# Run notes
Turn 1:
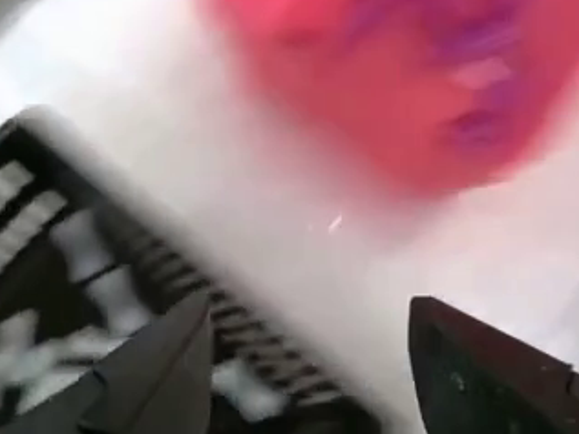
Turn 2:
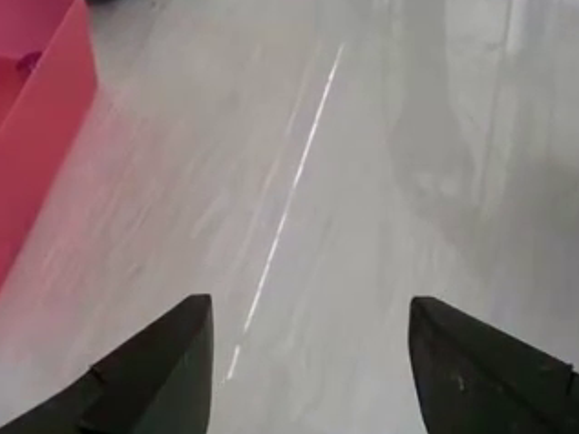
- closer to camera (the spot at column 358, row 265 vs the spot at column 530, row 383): The spot at column 530, row 383
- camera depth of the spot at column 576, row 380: 7.5 cm
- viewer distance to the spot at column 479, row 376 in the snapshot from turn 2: 7.9 cm
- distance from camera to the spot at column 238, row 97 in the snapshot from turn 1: 24.1 cm
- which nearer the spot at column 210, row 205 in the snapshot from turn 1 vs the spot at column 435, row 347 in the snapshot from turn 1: The spot at column 435, row 347 in the snapshot from turn 1
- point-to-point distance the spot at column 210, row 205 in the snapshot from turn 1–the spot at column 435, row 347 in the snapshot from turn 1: 14.9 cm
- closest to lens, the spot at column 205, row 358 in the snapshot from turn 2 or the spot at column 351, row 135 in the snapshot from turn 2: The spot at column 205, row 358 in the snapshot from turn 2
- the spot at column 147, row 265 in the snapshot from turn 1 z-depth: 21.9 cm
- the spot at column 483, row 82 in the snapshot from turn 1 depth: 23.8 cm
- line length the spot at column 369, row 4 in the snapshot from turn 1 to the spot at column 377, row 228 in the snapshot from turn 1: 9.4 cm
